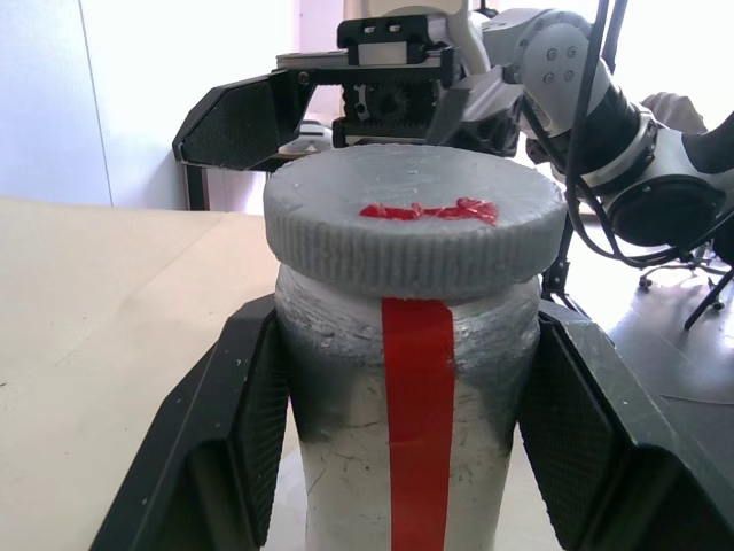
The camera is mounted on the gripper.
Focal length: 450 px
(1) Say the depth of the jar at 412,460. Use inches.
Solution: 2.9 inches
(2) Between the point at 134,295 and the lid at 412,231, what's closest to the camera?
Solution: the lid at 412,231
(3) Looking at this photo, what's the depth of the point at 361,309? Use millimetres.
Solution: 64 millimetres
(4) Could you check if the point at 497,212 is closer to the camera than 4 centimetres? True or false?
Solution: false
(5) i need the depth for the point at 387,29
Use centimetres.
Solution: 15.8 centimetres
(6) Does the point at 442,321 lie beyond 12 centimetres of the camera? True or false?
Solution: false
